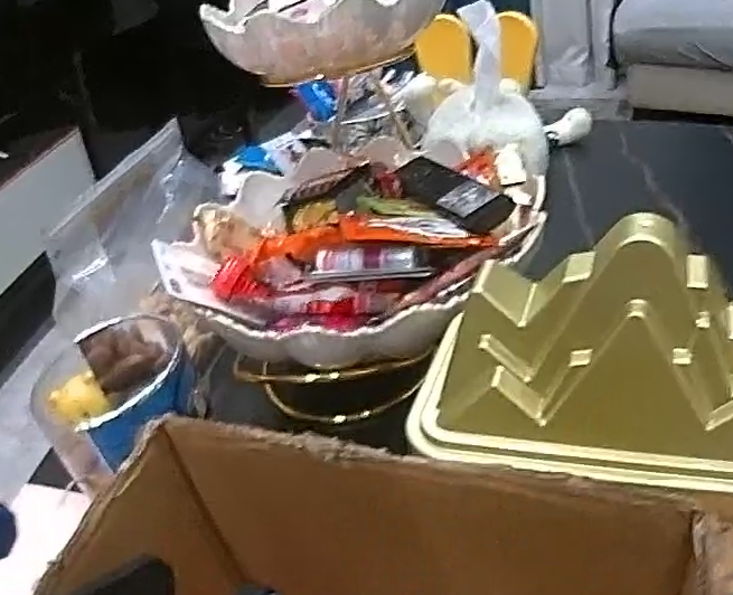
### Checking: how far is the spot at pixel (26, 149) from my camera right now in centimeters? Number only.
156.9

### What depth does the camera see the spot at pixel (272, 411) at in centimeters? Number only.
51.8

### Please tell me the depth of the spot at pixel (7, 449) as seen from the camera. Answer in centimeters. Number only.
124.2

